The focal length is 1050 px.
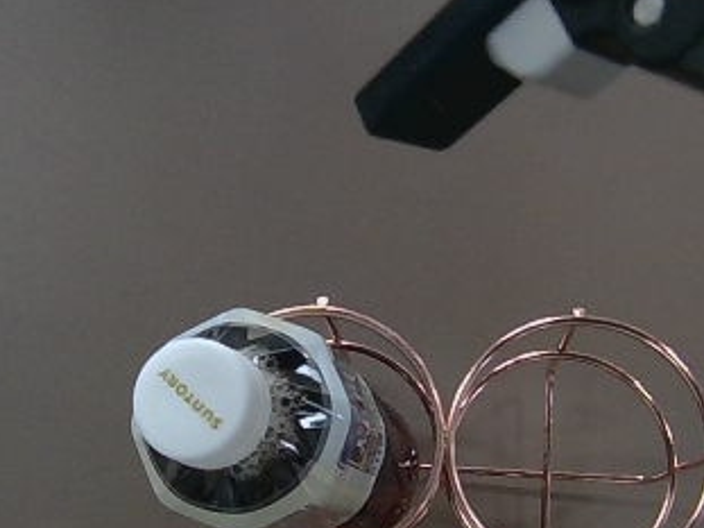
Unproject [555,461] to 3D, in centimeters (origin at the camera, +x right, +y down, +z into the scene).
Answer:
(9.1, 8.8, 46.5)

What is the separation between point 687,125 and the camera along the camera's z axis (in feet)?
1.695

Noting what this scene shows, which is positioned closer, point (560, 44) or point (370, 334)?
point (560, 44)

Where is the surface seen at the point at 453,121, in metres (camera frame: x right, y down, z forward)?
(0.021, -0.029, 0.222)

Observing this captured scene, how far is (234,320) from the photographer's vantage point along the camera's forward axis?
28.3 cm

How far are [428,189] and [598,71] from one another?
308 millimetres

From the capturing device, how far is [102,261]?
0.488 m

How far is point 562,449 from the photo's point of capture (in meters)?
0.467

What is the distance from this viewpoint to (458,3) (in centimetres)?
20.6

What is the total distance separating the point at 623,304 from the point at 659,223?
0.044m

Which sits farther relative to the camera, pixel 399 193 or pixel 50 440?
pixel 399 193

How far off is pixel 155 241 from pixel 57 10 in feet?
0.420

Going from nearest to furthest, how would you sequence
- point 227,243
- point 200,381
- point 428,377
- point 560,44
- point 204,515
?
point 560,44 → point 200,381 → point 204,515 → point 428,377 → point 227,243

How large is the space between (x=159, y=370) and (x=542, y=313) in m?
0.272

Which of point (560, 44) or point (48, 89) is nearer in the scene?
point (560, 44)

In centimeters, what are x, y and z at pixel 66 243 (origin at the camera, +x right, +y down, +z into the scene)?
(-13.2, -0.9, 49.1)

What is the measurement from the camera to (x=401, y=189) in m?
0.503

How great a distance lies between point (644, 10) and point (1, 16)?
16.38 inches

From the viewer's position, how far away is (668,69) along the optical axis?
17.8cm

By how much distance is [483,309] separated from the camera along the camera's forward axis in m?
0.486

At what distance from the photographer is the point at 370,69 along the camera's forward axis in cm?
52.1

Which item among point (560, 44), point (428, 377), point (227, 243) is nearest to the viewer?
point (560, 44)
